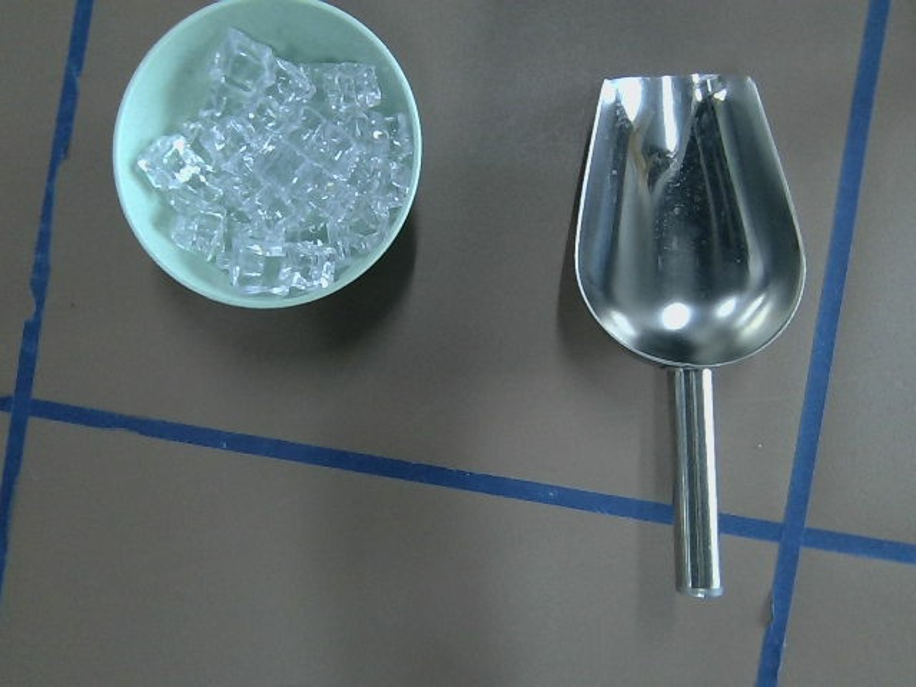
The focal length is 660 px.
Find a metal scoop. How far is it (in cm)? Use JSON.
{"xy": [692, 258], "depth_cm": 30.5}
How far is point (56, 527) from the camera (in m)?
0.35
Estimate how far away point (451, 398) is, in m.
0.34
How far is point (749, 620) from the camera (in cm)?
32.8
